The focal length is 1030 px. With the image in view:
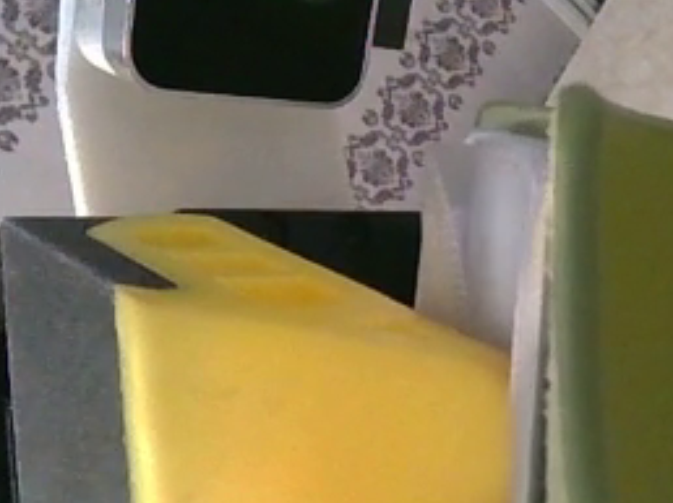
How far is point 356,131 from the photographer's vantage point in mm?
845

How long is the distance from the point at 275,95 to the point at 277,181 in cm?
1.4

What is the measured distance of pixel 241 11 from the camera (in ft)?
0.546

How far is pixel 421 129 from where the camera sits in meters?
0.868

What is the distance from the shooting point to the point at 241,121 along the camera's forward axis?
0.174m

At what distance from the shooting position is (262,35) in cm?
16.9

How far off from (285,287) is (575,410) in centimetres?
3.8

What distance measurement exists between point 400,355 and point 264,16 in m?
0.091

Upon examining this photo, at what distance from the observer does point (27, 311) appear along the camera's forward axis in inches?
4.77

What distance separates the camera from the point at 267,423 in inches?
3.63

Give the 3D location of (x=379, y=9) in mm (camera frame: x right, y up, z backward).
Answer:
(8, 42, -178)

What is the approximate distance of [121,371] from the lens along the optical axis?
3.91 inches

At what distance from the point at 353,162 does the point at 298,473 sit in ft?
2.491

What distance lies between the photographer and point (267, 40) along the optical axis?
0.170 m

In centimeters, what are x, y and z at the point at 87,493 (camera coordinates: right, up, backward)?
(-2.5, -2.5, -11.0)

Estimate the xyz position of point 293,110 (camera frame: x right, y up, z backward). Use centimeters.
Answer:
(-0.7, 2.4, -17.7)
